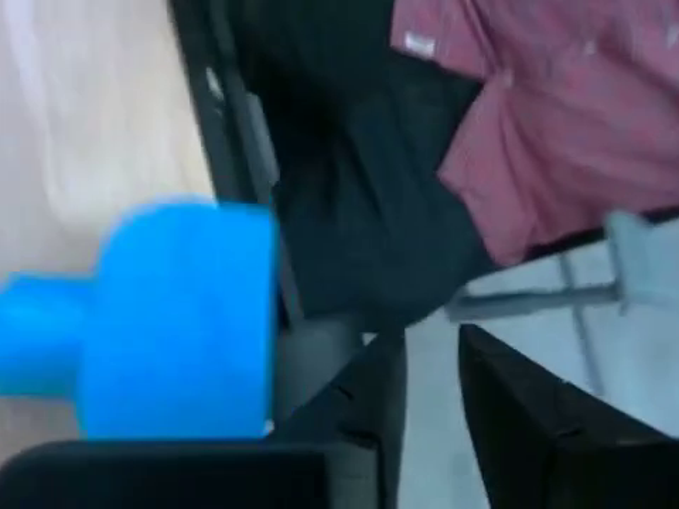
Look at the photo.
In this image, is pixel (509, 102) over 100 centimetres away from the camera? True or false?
False.
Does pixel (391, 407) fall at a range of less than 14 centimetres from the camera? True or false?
True.
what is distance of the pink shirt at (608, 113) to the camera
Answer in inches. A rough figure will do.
The depth is 16 inches.
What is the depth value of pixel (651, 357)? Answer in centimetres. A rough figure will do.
Pixel (651, 357) sits about 115 centimetres away.
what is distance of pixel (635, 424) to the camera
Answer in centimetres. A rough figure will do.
Close to 6 centimetres.
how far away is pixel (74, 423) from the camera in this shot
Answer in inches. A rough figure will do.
Around 5 inches.
